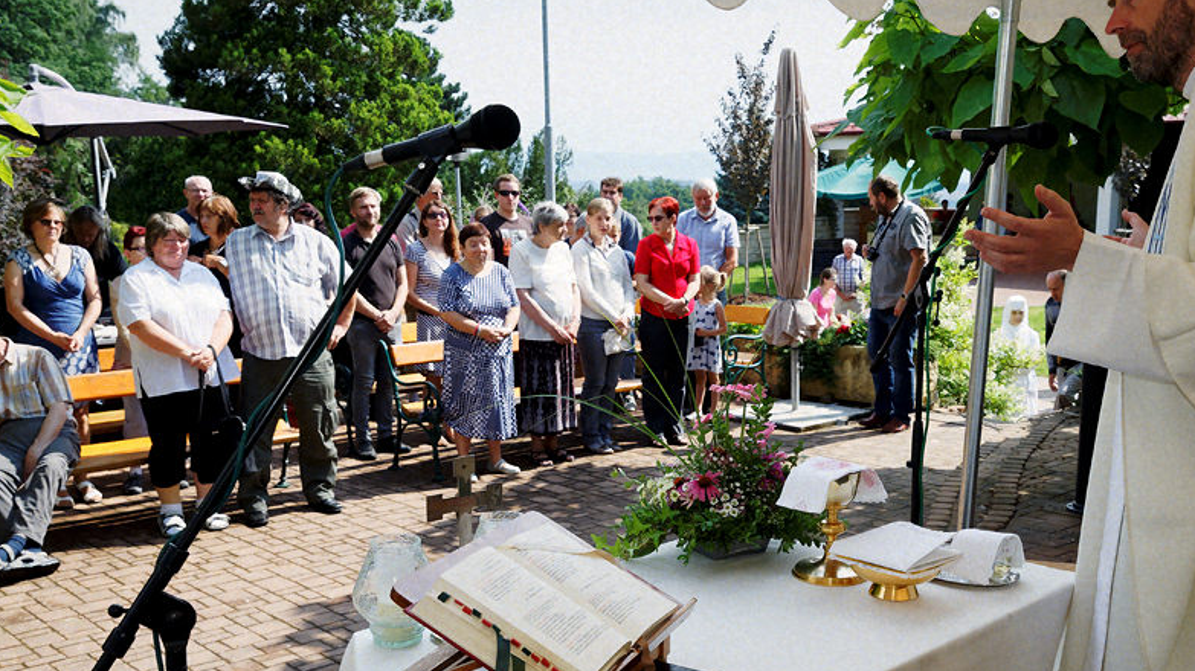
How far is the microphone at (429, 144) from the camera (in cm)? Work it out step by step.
Edges: (342, 166), (519, 133)
Real size parallel to the image plane ~ 32.5 cm
Size in pixels = sqrt((519 - 342)**2 + (166 - 133)**2) = 180 px
Focal length ~ 1090 px
Distance from the camera = focal length * real size / size in pixels = 1090 * 32.5 / 180 = 196.8 cm
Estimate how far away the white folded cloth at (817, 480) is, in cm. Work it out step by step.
Edges: (784, 482), (887, 495)
Real size parallel to the image plane ~ 24.7 cm
Size in pixels = sqrt((887 - 784)**2 + (495 - 482)**2) = 104 px
Distance from the camera = focal length * real size / size in pixels = 1090 * 24.7 / 104 = 258.9 cm
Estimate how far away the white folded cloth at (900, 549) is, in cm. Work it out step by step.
Edges: (838, 540), (951, 556)
Real size parallel to the image plane ~ 26.7 cm
Size in pixels = sqrt((951 - 838)**2 + (556 - 540)**2) = 114 px
Distance from the camera = focal length * real size / size in pixels = 1090 * 26.7 / 114 = 255.3 cm
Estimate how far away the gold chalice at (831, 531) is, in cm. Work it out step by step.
Edges: (840, 476), (843, 586)
Real size parallel to the image plane ~ 26.5 cm
Size in pixels = sqrt((843 - 840)**2 + (586 - 476)**2) = 110 px
Distance from the camera = focal length * real size / size in pixels = 1090 * 26.5 / 110 = 262.6 cm
